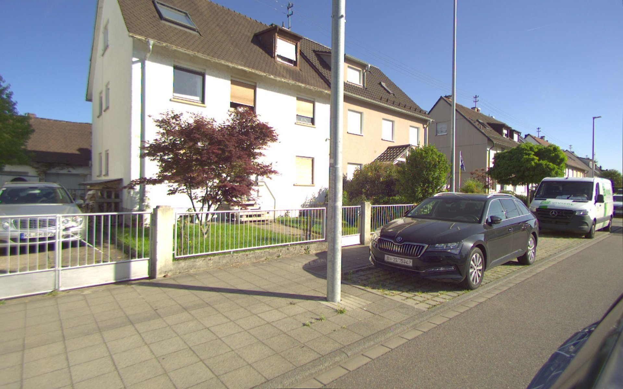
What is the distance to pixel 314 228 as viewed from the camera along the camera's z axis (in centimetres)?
1061

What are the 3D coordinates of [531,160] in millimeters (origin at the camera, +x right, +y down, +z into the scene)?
(13881, -1809, 19896)

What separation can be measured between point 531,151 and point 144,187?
22.0 meters

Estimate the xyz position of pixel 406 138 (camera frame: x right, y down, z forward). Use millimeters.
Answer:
(6262, -3140, 20265)

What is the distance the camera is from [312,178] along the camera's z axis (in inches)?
613

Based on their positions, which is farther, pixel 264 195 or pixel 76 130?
pixel 76 130

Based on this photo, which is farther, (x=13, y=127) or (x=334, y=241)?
(x=13, y=127)

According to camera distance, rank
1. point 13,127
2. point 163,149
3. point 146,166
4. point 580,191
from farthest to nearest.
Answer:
point 13,127 → point 580,191 → point 146,166 → point 163,149

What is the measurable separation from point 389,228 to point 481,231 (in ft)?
4.76

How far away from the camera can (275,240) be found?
304 inches

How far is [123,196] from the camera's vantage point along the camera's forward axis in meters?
11.3

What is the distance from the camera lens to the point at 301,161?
1513 cm

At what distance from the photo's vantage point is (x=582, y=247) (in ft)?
30.1

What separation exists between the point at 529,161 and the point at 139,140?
21.5 metres

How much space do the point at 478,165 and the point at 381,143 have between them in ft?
53.1

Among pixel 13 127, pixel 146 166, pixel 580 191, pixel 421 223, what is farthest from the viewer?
pixel 13 127

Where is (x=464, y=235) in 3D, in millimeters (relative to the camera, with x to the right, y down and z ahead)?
(2427, 660, 4961)

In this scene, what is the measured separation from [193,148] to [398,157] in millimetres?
12013

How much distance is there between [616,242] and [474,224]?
327 inches

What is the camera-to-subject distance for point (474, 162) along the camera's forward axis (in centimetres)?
3012

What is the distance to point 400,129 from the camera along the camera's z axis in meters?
19.8

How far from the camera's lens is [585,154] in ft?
228

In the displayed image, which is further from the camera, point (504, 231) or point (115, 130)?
point (115, 130)
